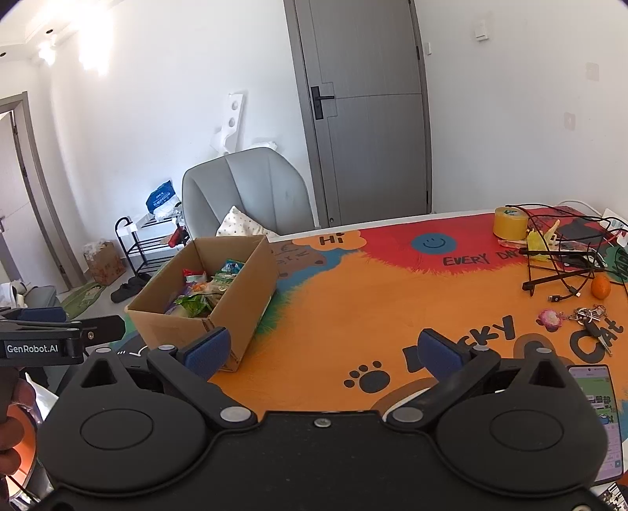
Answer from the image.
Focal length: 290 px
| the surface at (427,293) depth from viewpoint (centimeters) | 42 |
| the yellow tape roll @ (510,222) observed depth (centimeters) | 50 |
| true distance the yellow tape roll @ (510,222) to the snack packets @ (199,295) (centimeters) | 57 |
